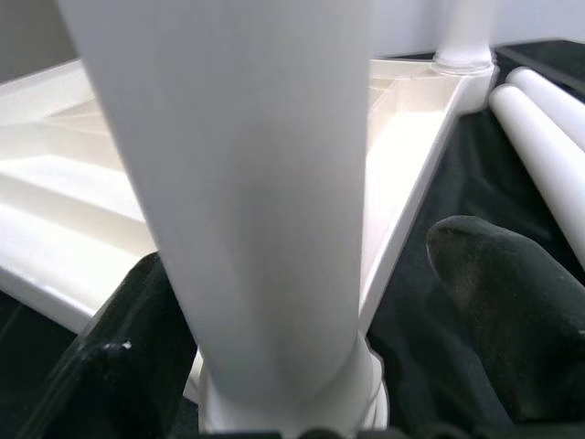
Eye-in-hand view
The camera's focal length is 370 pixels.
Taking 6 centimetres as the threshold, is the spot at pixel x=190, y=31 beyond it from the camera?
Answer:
no
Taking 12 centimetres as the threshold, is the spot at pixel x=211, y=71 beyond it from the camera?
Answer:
no
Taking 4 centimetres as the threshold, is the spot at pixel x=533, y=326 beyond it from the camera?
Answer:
yes
